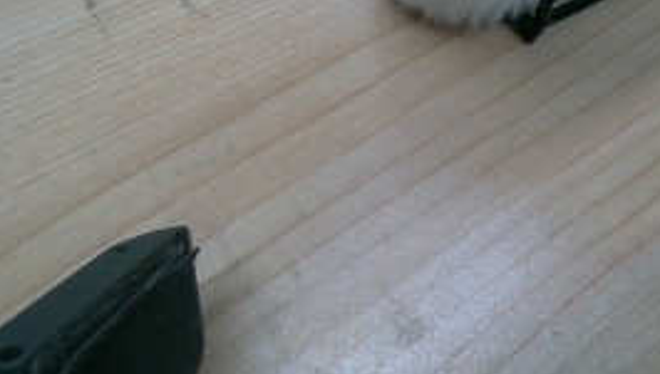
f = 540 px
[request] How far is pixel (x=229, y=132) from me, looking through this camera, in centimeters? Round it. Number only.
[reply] 12
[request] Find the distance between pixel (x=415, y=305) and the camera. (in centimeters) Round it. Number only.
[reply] 10
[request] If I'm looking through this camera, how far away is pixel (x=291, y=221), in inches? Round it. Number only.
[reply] 4
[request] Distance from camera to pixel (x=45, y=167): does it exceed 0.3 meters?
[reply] no
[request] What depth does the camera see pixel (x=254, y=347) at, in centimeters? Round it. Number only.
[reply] 10
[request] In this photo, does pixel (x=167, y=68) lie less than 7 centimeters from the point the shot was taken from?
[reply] no
